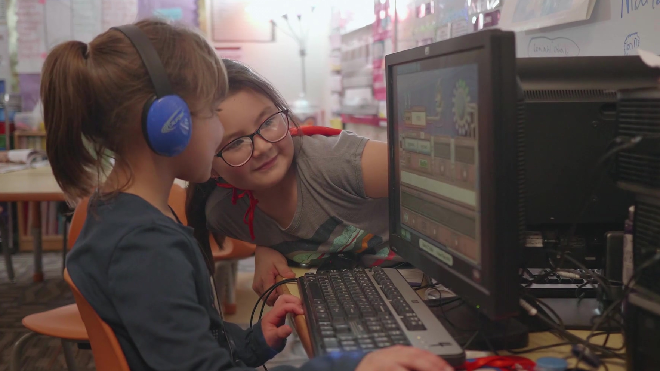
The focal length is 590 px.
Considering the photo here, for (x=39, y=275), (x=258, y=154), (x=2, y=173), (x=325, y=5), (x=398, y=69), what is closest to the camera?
(x=398, y=69)

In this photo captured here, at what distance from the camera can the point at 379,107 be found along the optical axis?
10.8 ft

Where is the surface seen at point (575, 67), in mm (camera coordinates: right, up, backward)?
(373, 180, -907)

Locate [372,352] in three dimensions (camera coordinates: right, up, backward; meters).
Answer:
(0.05, -0.19, -0.67)

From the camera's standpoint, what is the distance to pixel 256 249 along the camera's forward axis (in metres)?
1.34

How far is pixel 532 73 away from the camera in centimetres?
90

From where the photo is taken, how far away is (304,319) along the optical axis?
2.91 ft

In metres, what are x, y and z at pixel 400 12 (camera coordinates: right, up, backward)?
(0.35, 0.88, -3.01)

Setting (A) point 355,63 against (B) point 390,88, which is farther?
(A) point 355,63

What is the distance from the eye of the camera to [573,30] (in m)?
1.50

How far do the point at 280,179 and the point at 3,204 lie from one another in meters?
3.53

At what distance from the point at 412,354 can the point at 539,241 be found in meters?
0.38

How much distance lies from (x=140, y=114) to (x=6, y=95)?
386 cm

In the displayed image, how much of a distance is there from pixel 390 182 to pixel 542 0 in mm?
894

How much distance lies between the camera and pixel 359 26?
12.0 feet

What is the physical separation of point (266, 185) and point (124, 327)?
49cm

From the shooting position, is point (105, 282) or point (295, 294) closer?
point (105, 282)

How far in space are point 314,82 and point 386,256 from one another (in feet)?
11.4

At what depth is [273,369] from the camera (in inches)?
27.9

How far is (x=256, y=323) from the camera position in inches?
42.0

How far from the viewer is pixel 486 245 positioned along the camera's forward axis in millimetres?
652

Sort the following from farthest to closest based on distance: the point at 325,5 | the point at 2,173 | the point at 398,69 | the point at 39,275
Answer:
the point at 325,5, the point at 39,275, the point at 2,173, the point at 398,69

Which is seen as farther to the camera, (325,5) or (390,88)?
(325,5)
